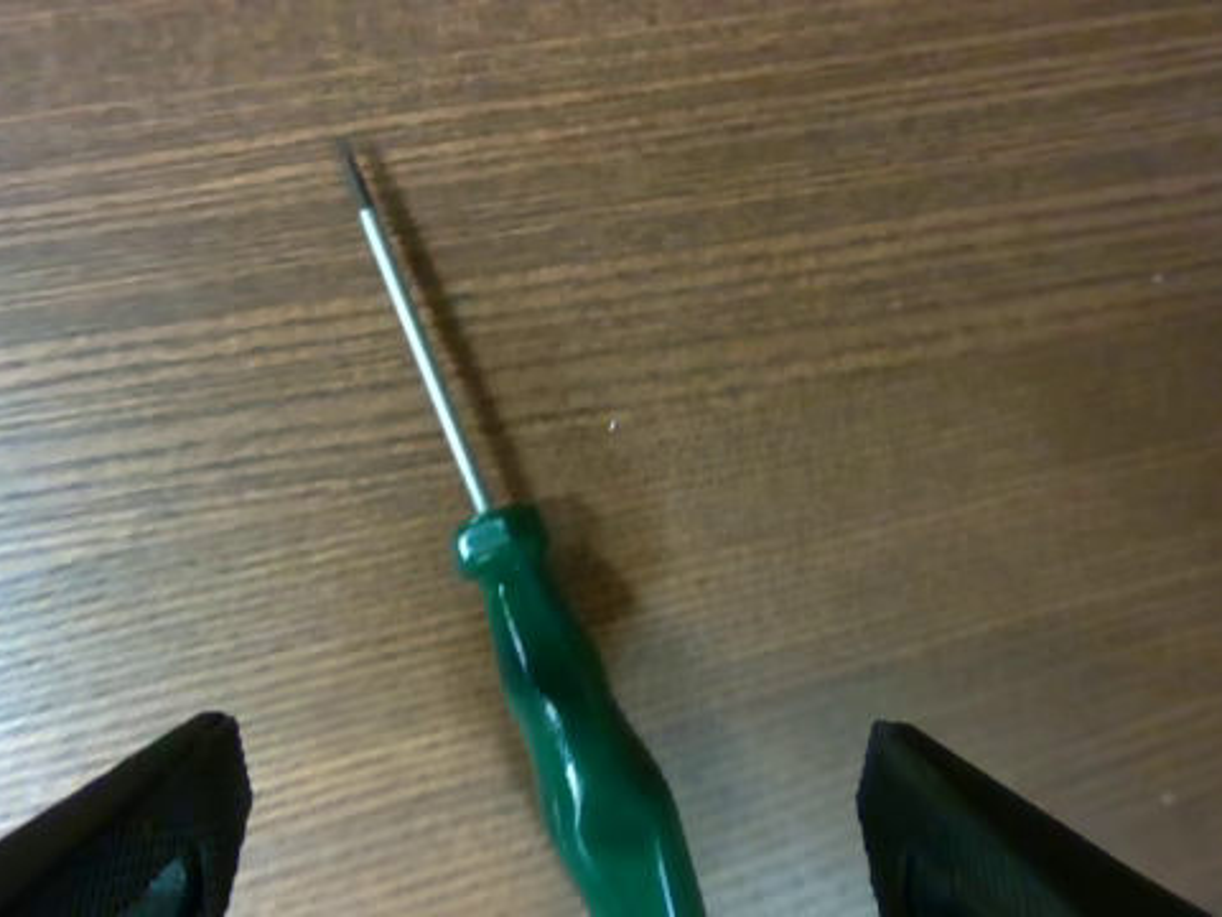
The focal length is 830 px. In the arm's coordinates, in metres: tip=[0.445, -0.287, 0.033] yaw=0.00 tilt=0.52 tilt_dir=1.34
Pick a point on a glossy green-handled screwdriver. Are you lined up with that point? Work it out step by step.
Glossy green-handled screwdriver: at (602, 788)
Spot straight below the gripper: (524, 697)
Error right in the picture: about 0.012 m
Error up in the picture: about -0.012 m
Picture right, in the arm's axes = (cos(yaw), sin(yaw)) = (cos(0.00), sin(0.00)) = (1.000, 0.000)
Picture up, in the arm's axes = (-sin(yaw), cos(yaw)) = (0.000, 1.000)
Move = error right * picture right + error up * picture up = 0.012 * (1.000, 0.000) + (-0.012) * (0.000, 1.000) = (0.012, -0.012) m
Target = tip + move = (0.445, -0.287) + (0.012, -0.012) = (0.457, -0.299) m
Distance to move = sqrt(0.012^2 + (-0.012)^2) = 0.017 m
Lined up (within 0.02 m)? 0.017 < 0.02, so yes
